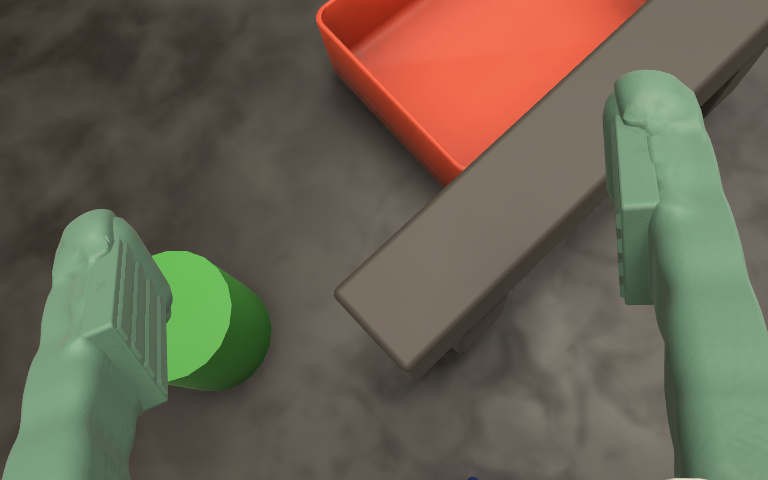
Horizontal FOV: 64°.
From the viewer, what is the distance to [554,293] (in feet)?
1.038

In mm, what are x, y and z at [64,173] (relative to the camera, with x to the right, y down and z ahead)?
(-197, -41, 376)

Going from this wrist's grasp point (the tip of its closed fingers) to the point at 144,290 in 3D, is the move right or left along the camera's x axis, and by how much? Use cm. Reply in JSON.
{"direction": "left", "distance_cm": 4.7}

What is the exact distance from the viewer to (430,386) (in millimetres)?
310

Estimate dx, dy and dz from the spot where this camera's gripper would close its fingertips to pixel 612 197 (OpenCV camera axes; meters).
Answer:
(0.051, 0.000, -0.008)

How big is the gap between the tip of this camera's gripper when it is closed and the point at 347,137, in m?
0.230

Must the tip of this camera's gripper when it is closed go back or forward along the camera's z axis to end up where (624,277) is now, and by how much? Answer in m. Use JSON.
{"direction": "back", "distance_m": 0.034}

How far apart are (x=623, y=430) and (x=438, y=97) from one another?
203mm

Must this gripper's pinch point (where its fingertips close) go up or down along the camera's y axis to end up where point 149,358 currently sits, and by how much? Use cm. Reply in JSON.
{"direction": "down", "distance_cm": 3.1}

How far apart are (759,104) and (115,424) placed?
1.170ft

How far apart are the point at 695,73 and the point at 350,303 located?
0.499 ft

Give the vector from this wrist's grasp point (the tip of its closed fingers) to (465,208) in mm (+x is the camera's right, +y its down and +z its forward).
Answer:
(33, -2, 85)

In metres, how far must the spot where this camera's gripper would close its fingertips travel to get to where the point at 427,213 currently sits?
0.088

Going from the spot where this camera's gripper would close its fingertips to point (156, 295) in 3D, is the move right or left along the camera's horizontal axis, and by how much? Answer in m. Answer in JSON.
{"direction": "left", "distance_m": 0.047}

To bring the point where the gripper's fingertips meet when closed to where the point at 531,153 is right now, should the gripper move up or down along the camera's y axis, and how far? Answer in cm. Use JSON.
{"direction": "up", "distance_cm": 2.2}

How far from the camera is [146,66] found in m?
0.393

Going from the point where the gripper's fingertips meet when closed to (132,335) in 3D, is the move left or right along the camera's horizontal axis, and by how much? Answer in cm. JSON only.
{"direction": "left", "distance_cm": 4.2}

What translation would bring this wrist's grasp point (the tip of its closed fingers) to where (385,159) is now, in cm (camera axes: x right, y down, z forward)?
(0.4, -3.7, 21.6)

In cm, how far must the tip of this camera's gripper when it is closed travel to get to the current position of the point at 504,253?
9.1

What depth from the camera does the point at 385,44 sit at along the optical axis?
37.2 centimetres
